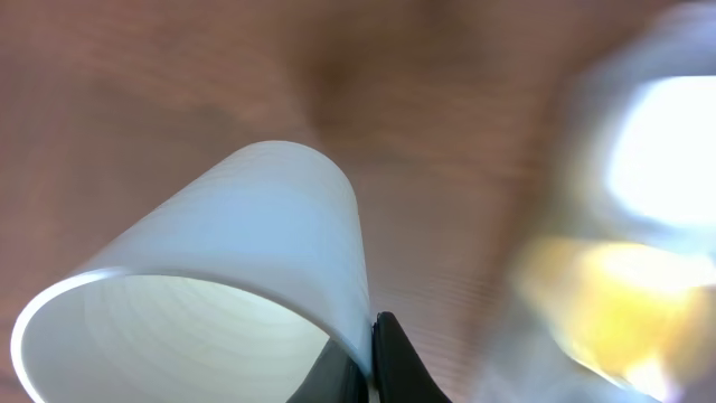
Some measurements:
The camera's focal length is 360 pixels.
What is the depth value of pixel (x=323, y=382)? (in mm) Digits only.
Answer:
61
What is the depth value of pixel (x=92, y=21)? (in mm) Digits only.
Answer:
262
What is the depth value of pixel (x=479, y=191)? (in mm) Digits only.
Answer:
287
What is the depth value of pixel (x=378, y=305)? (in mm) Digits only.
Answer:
288
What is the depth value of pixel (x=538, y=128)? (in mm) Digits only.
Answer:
286
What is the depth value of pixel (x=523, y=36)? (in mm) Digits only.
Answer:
280
